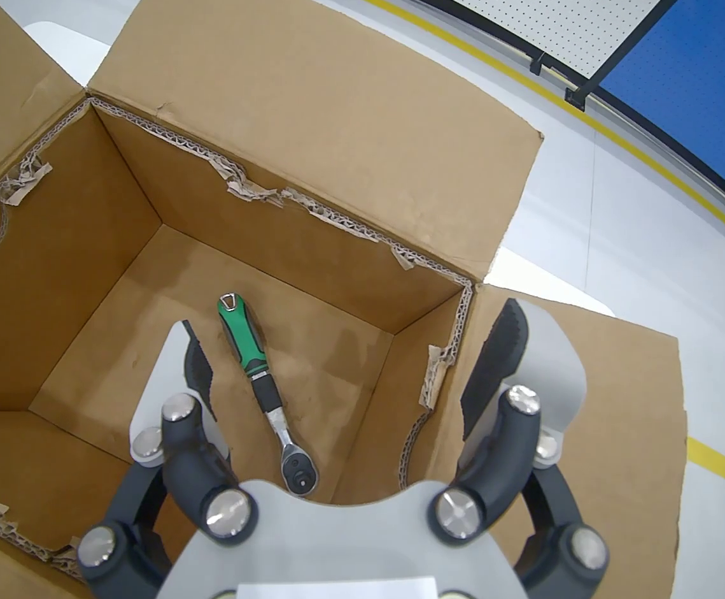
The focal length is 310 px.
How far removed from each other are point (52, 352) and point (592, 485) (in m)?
0.407

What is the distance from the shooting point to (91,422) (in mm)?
257

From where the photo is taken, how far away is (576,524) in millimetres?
69

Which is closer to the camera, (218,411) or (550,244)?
(218,411)

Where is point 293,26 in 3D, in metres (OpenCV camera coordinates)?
(-0.048, -0.186, 0.195)

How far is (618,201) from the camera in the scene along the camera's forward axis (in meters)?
1.518

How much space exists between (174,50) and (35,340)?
0.814 ft

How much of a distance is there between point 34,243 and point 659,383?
41.7 cm

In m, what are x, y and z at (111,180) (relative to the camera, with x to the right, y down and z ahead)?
(-0.206, -0.096, 0.235)

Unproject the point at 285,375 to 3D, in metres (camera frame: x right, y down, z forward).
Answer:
(-0.080, 0.081, 0.309)

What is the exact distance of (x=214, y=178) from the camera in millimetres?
215

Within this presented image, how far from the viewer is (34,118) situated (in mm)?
167

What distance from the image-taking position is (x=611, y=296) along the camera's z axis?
1.316 m

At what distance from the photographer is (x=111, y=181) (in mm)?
234

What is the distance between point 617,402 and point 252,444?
285 millimetres

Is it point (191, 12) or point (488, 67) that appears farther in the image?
point (488, 67)

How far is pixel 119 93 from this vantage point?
0.614ft

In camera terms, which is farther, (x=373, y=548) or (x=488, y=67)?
(x=488, y=67)

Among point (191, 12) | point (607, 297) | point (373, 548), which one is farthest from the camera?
point (607, 297)

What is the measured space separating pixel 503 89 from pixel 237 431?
77.86 inches

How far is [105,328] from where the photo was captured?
28.2 centimetres

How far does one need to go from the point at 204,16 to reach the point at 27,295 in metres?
0.236

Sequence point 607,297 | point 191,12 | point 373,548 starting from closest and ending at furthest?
point 373,548 < point 191,12 < point 607,297
